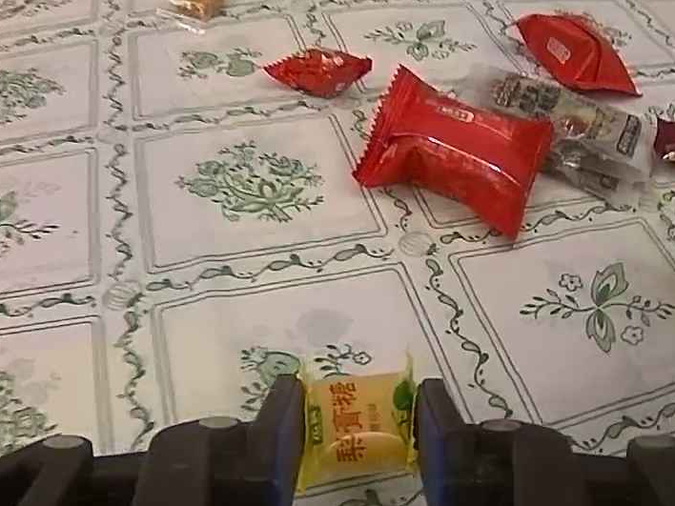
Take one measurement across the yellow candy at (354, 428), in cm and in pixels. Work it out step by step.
True span ≈ 2.1 cm
Edge pixels: (351, 376), (358, 475)
Span in pixels = √((358 - 351)² + (475 - 376)²) = 99 px
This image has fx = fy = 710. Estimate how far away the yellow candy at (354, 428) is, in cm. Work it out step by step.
Distance = focal length · true span / span in pixels = 710 · 2.1 / 99 = 15.1 cm
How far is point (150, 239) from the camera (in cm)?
24.2
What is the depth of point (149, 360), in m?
0.206
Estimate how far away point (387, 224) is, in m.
0.255
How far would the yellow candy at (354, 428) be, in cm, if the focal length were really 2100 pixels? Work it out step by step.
Distance = focal length · true span / span in pixels = 2100 · 2.1 / 99 = 44.5 cm
